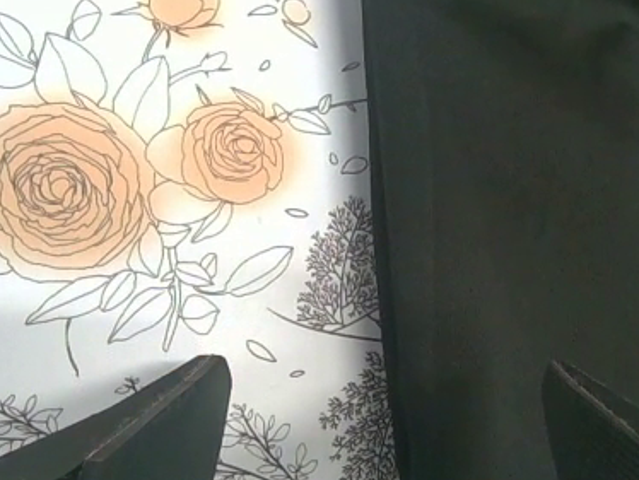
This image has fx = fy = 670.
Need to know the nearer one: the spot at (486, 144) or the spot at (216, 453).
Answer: the spot at (216, 453)
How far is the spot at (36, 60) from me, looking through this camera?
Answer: 160 millimetres
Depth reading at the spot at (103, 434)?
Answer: 99 millimetres
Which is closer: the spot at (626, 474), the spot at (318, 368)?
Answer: the spot at (626, 474)
